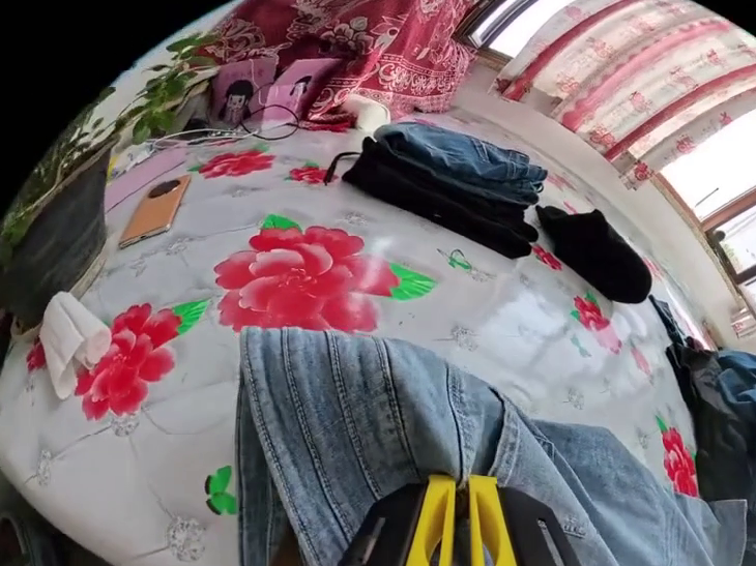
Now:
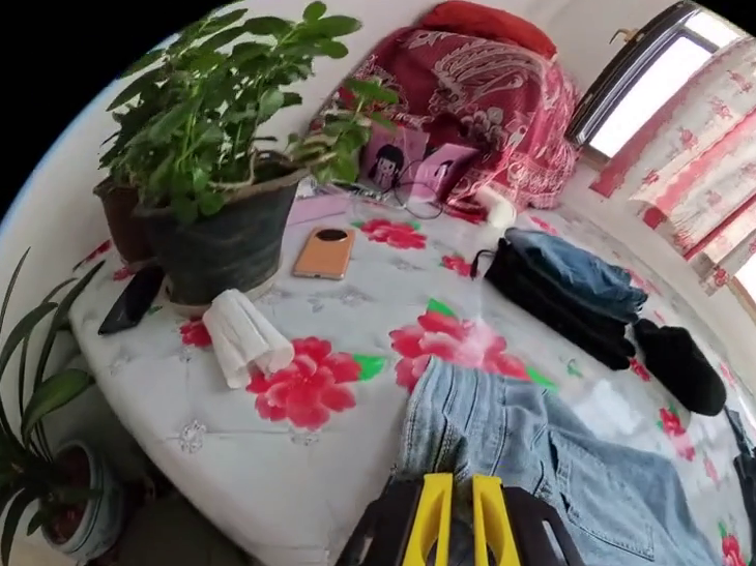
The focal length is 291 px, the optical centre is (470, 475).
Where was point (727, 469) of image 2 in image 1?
[660, 360]
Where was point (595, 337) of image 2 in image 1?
[485, 223]
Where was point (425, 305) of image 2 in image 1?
[260, 224]
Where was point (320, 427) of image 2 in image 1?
[139, 407]
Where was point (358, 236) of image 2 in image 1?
[195, 179]
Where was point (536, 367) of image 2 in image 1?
[406, 264]
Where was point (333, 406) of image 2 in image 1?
[151, 376]
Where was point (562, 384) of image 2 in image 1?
[447, 280]
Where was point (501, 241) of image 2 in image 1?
[366, 140]
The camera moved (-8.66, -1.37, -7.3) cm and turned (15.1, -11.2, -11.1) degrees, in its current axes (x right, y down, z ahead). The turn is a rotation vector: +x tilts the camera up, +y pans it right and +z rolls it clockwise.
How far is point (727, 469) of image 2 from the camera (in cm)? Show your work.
Match in image 1: (660, 360)
Lens distortion: too large to triangulate
Depth by eye ≈ 77.0 cm
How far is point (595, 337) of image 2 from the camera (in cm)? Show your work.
Match in image 1: (485, 223)
Lens distortion: too large to triangulate
Depth by eye ≈ 58.1 cm
